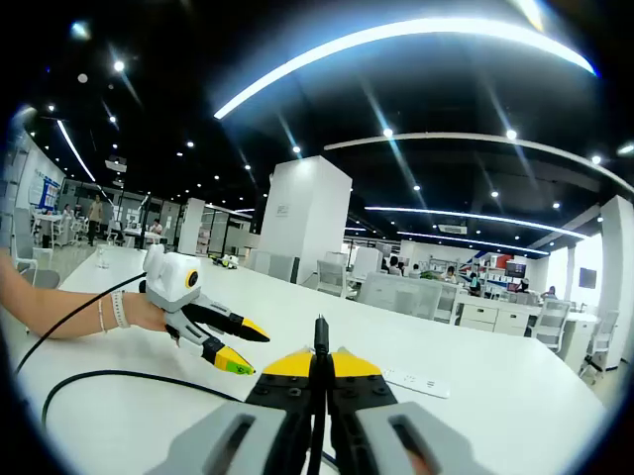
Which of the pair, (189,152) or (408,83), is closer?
(408,83)

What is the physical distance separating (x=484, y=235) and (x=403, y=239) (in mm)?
2379

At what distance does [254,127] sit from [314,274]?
255.8 centimetres

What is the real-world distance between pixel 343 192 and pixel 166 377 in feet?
12.325

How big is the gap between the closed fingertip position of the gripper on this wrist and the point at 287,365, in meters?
0.048

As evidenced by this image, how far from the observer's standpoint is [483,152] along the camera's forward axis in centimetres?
214.4

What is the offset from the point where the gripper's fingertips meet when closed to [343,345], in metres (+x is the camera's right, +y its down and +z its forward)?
(0.044, 0.160, 0.319)

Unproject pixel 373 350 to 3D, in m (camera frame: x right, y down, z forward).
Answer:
(0.127, 0.228, 0.435)

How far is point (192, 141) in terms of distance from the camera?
305.0 cm

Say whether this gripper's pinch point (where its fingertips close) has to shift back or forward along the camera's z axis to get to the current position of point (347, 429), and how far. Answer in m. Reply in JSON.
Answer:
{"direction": "back", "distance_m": 0.080}

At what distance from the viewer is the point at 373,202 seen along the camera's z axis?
5026 mm

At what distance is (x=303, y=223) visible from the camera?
3055 mm

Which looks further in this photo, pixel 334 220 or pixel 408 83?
pixel 334 220

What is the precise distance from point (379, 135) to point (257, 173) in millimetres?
2919

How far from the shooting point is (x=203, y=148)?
336.7 centimetres

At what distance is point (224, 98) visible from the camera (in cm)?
205.2

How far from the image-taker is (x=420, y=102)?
1.782 m

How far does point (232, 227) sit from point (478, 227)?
6478 mm

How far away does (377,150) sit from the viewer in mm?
3057

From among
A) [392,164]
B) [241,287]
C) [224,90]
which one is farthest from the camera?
[392,164]

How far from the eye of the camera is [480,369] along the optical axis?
0.314 metres

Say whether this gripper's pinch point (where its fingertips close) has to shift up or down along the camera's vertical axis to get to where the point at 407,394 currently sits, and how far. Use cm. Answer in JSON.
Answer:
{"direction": "down", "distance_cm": 17.4}

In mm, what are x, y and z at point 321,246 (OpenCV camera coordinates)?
(34, -90, 3360)

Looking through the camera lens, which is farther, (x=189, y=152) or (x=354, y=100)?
(x=189, y=152)

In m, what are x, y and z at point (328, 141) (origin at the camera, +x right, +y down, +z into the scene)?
(0.147, -1.822, 3.058)

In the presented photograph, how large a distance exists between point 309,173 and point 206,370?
3221mm

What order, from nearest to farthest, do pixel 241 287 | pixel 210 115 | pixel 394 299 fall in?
pixel 241 287, pixel 394 299, pixel 210 115
